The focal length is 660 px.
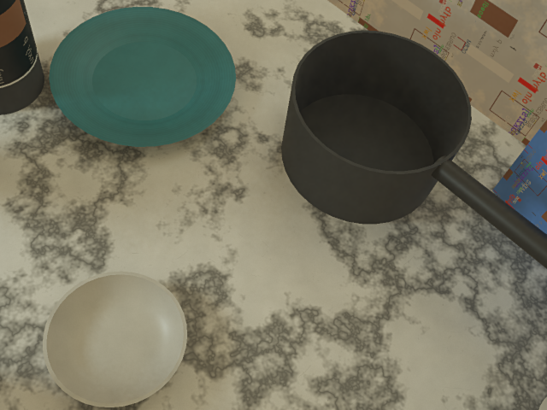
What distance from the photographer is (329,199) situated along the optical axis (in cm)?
62.6

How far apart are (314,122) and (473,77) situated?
0.49m

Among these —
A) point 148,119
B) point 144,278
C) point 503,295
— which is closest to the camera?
point 144,278

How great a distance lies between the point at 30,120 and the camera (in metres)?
0.66

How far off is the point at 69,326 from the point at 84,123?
0.686 feet

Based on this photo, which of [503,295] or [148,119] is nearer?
[503,295]

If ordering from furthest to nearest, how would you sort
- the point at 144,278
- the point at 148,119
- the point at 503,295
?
the point at 148,119 → the point at 503,295 → the point at 144,278

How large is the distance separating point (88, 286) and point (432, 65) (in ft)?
1.28

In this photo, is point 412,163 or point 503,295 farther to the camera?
point 412,163

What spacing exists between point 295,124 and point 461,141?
151mm

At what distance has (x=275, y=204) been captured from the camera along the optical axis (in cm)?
64.8

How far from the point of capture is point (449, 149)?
0.65 meters

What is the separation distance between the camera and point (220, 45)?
0.72 m

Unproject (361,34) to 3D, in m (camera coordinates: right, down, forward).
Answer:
(0.088, -0.169, 0.651)

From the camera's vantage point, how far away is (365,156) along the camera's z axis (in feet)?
2.25

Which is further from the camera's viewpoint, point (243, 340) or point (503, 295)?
point (503, 295)

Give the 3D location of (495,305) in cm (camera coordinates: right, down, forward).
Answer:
(20.9, 9.5, 62.0)

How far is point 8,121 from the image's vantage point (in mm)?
660

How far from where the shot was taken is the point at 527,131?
1070mm

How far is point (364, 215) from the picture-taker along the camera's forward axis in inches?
24.92

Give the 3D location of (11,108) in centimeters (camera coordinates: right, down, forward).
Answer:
(-26.3, -9.7, 66.1)

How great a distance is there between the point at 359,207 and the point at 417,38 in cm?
59.3

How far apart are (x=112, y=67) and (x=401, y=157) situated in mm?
323
